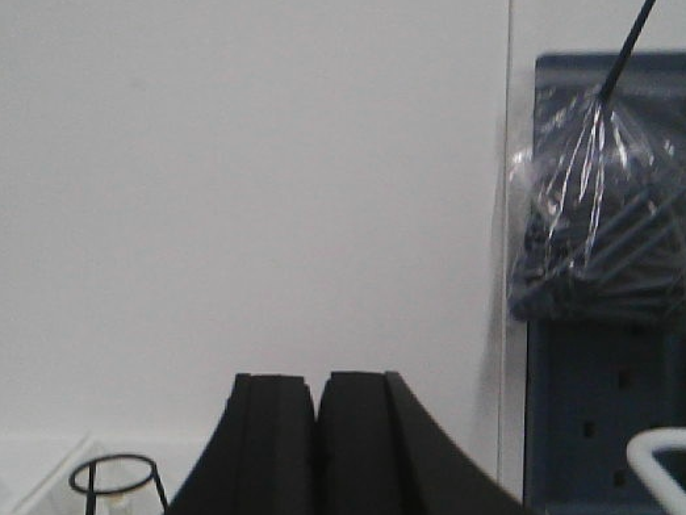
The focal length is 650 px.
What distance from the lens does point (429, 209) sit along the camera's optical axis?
28.11 inches

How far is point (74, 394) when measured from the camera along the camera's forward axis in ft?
2.431

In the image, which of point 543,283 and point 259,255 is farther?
point 259,255

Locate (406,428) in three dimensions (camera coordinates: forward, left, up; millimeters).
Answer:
(97, -9, -25)

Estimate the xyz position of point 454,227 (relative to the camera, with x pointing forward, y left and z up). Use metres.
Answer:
(0.715, -0.121, 0.032)

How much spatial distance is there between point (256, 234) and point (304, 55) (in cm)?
20.1

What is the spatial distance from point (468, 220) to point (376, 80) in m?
0.181

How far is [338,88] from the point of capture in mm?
704

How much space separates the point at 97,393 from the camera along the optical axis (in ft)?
2.429

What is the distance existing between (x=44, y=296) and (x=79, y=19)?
1.014ft

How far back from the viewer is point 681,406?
0.697 metres

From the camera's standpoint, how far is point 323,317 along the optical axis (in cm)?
72.7

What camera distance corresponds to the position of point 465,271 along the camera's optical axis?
0.720 m

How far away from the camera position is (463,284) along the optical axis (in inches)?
28.39

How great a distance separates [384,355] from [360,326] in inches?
1.65

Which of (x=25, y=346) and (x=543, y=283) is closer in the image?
(x=543, y=283)

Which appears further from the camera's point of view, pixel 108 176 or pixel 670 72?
pixel 108 176

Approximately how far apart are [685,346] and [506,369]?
0.582ft

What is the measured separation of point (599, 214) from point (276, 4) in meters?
0.396

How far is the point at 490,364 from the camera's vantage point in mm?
729

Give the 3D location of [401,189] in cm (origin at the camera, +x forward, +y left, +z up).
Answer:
(71.2, -6.4, 7.4)
